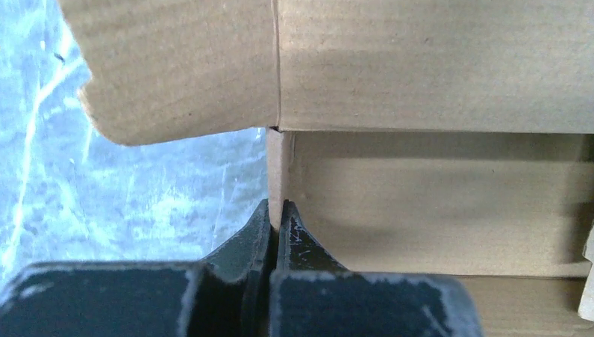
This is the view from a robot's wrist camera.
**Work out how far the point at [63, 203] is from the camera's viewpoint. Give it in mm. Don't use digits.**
One hundred seventy-five millimetres

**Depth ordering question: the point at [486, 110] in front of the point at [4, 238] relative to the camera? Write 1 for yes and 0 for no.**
1

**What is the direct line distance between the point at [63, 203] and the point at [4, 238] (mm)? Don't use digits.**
Forty-six millimetres

